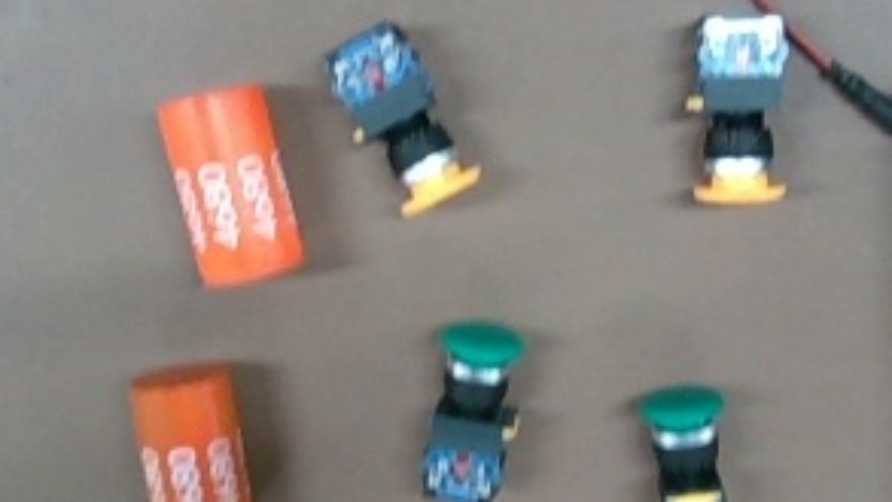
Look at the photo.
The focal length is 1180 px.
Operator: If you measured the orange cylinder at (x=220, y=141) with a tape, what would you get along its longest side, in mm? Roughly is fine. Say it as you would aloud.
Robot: eighty-one millimetres
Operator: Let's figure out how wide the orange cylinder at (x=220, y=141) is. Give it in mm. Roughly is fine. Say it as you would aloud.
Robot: forty-four millimetres
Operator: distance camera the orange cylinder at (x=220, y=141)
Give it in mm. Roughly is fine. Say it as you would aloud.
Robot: four hundred ninety-five millimetres
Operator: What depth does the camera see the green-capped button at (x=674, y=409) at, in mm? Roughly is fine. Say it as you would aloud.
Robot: five hundred nineteen millimetres
